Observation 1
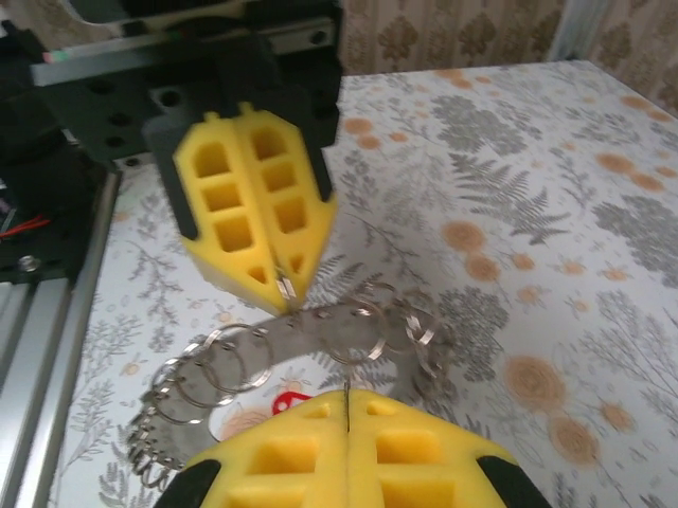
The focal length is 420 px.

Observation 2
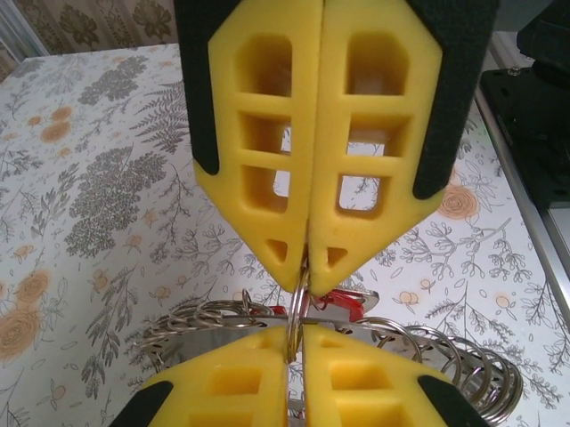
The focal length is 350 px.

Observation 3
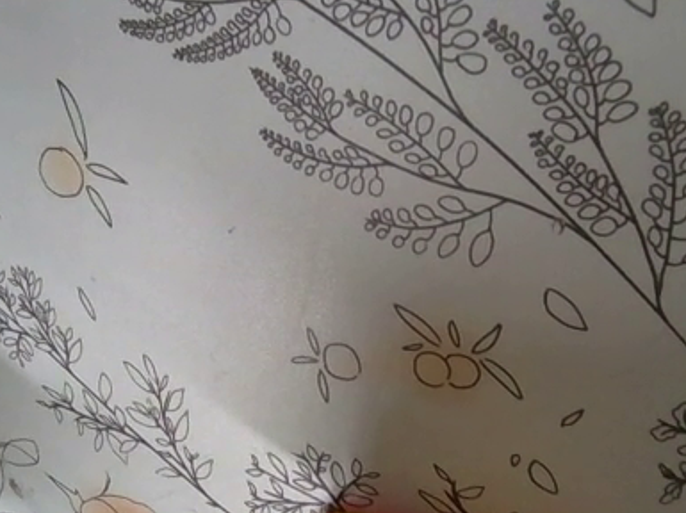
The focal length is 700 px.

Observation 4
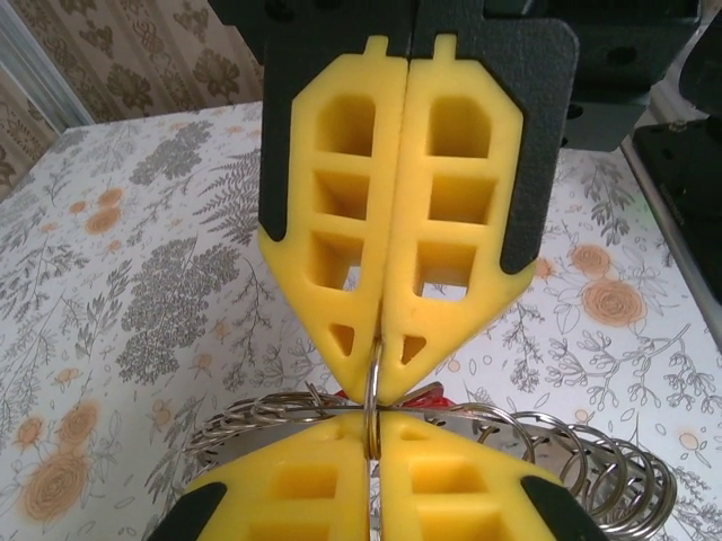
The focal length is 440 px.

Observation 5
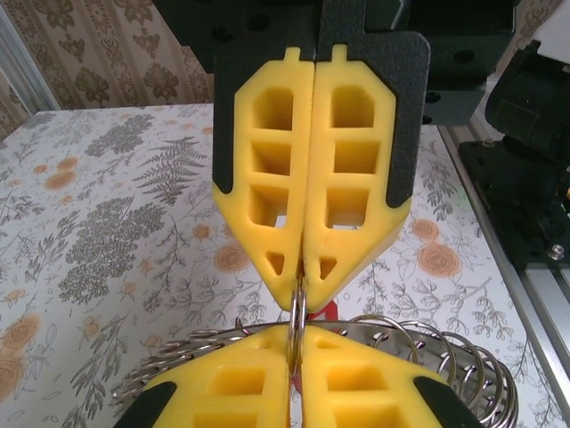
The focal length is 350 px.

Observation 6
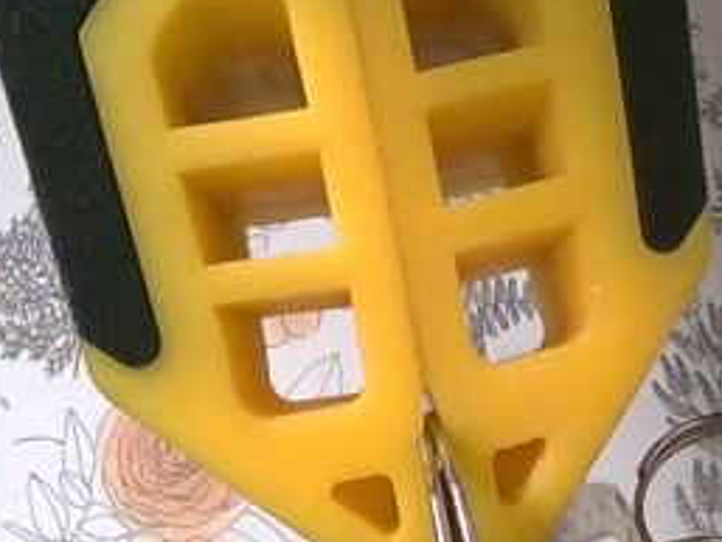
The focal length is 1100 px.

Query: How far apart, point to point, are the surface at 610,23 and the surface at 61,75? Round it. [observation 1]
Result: 83 cm
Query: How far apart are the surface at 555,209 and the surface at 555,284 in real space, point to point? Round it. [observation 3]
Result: 1 cm
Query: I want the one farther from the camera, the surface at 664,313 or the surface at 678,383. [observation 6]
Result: the surface at 678,383
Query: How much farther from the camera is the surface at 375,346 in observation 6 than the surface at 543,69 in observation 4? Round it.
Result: 2 cm
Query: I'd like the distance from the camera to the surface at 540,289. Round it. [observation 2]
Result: 26 cm
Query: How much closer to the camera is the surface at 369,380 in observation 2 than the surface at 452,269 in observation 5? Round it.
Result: 25 cm
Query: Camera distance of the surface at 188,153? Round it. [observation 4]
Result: 54 cm
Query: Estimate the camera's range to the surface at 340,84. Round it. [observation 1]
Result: 17 cm
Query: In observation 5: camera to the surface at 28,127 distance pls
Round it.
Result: 61 cm
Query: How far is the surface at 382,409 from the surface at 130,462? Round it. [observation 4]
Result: 28 cm
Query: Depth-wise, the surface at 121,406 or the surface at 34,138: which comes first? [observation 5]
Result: the surface at 121,406
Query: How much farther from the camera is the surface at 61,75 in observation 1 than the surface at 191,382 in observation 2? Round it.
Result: 6 cm
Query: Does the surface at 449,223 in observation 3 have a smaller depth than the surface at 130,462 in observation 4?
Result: yes
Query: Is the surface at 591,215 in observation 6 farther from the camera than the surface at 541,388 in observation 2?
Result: no
